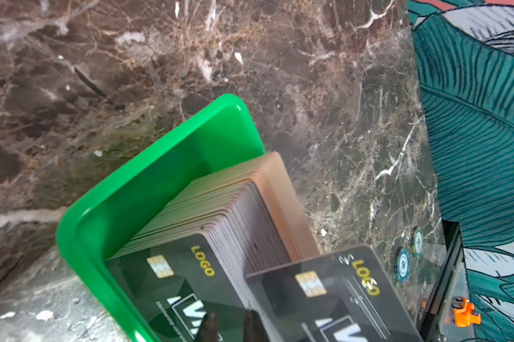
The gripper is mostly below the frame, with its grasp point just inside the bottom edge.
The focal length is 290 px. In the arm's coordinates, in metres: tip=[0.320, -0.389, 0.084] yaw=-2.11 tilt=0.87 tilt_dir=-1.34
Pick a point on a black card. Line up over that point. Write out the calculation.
Black card: pixel (329, 300)
Where the gripper would land: (159, 293)
Offset right in the picture ≈ 0.042 m
Offset up in the picture ≈ 0.003 m
Picture right, in the arm's axes = (cos(yaw), sin(yaw)) = (cos(-2.11), sin(-2.11)) = (-0.513, -0.858)
Picture up, in the arm's axes = (-sin(yaw), cos(yaw)) = (0.858, -0.513)
Move = offset right × picture right + offset up × picture up = 0.042 × (-0.513, -0.858) + 0.003 × (0.858, -0.513) = (-0.019, -0.038) m
Target = tip + move = (0.320, -0.389) + (-0.019, -0.038) = (0.301, -0.427) m
Distance to move = √((-0.019)² + (-0.038)²) = 0.042 m
Lined up before moving (within 0.02 m)? 0.042 ≥ 0.02, so no
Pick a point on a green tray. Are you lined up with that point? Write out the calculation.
Green tray: pixel (207, 153)
Where the gripper would land: (159, 293)
Offset right in the picture ≈ 0.036 m
Offset up in the picture ≈ 0.064 m
Picture right, in the arm's axes = (cos(yaw), sin(yaw)) = (cos(-2.11), sin(-2.11)) = (-0.513, -0.858)
Picture up, in the arm's axes = (-sin(yaw), cos(yaw)) = (0.858, -0.513)
Move = offset right × picture right + offset up × picture up = 0.036 × (-0.513, -0.858) + 0.064 × (0.858, -0.513) = (0.036, -0.064) m
Target = tip + move = (0.320, -0.389) + (0.036, -0.064) = (0.356, -0.453) m
Distance to move = √(0.036² + (-0.064)²) = 0.073 m
Lined up (within 0.02 m)? 0.073 ≥ 0.02, so no
